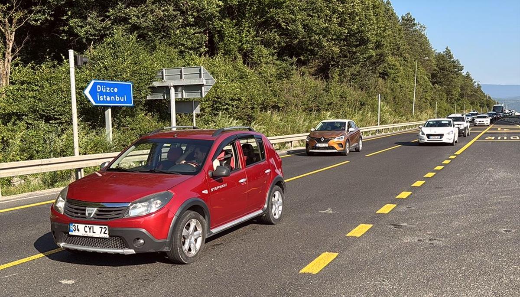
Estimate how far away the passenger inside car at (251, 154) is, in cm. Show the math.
Endpoints: (247, 143), (251, 164)
Physical size ≈ 32.7 cm
Apparent size = √((251 − 247)² + (164 − 143)²) = 21 px
Focal length ≈ 470 px
Distance = focal length × physical size / apparent size = 470 × 32.7 / 21 = 731.9 cm
